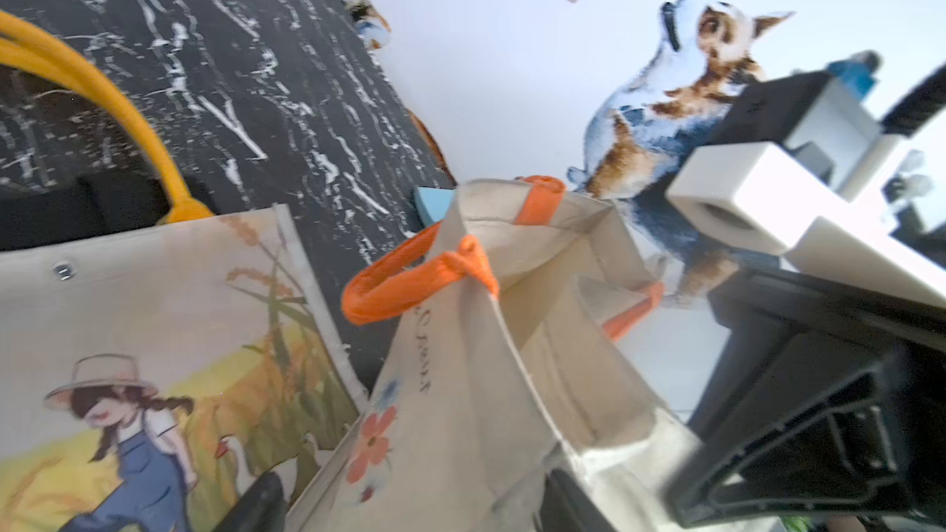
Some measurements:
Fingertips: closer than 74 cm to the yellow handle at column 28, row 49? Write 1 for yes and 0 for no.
1
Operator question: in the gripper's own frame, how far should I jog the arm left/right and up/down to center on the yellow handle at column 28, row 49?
26.9 cm left, then 7.8 cm up
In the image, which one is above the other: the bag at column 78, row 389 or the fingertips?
the bag at column 78, row 389
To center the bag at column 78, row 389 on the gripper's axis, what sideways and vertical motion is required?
18.4 cm left, then 7.6 cm down
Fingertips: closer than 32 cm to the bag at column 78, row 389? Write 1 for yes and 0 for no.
1
